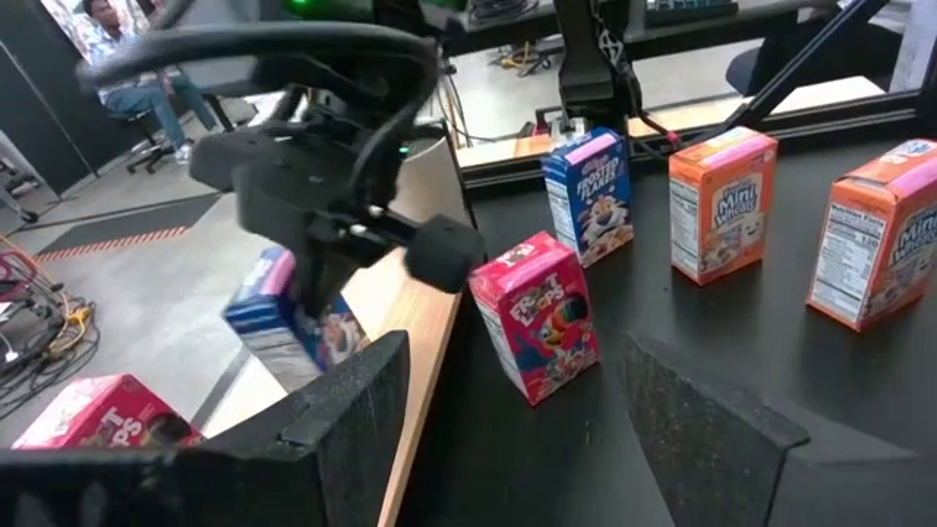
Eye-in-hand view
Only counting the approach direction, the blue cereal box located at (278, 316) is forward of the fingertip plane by 18.3 cm.
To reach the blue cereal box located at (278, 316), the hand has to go left.
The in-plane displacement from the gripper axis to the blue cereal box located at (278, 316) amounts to 13.8 cm to the left and 8.1 cm down.
